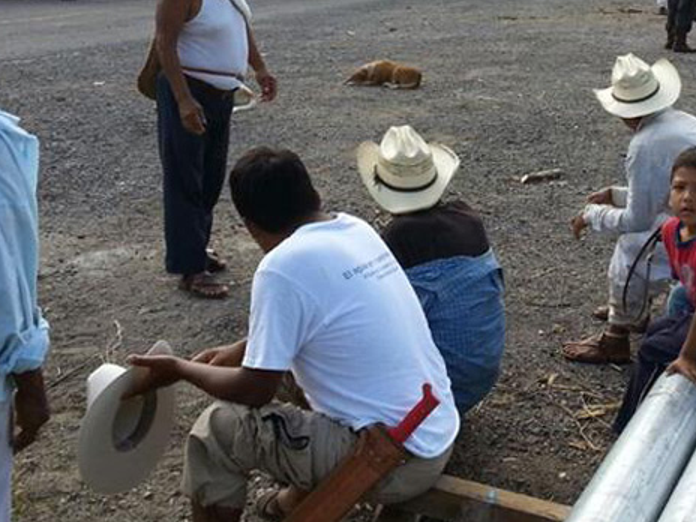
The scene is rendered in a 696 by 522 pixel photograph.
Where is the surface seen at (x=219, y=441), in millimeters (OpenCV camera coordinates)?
(-305, 434, 2935)

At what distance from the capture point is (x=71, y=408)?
13.2 feet

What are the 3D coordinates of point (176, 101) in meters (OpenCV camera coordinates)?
(-0.66, -0.62, 4.66)

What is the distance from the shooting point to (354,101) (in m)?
9.39

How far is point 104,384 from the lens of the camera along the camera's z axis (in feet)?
9.16

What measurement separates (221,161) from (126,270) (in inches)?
29.0

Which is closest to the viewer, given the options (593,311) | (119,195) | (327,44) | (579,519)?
(579,519)

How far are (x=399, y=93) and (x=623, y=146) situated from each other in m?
2.44

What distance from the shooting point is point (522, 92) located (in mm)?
9828

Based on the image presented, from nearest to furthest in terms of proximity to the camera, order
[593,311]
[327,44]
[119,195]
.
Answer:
1. [593,311]
2. [119,195]
3. [327,44]

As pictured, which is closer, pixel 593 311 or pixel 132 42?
pixel 593 311

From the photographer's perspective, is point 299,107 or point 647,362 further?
point 299,107

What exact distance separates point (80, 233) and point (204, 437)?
3.17 metres

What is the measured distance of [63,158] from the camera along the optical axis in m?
7.43

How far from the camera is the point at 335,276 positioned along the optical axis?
272cm

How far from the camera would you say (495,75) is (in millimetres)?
10708

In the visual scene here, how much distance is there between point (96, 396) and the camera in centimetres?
279

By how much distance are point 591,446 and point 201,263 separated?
1.99 meters

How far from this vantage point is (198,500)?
2.95 m

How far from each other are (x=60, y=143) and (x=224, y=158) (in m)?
3.16

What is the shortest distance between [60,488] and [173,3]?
6.33 ft

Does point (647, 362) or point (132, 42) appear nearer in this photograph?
point (647, 362)

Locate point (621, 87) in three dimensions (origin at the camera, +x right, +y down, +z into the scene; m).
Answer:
(0.96, -0.61, 4.06)
